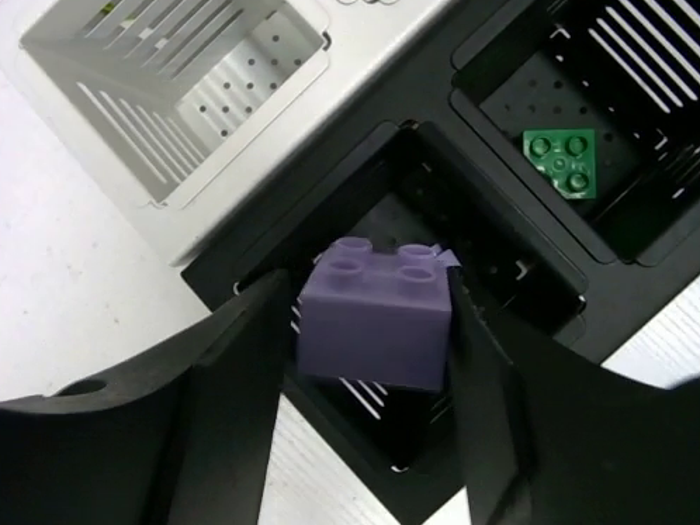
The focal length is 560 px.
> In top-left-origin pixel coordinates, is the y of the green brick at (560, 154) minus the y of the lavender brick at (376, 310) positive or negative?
Negative.
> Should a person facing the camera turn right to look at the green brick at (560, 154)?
No.
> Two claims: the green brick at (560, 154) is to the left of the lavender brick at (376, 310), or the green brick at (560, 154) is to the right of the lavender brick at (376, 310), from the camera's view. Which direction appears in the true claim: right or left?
Right.
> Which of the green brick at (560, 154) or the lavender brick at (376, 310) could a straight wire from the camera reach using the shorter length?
The lavender brick.
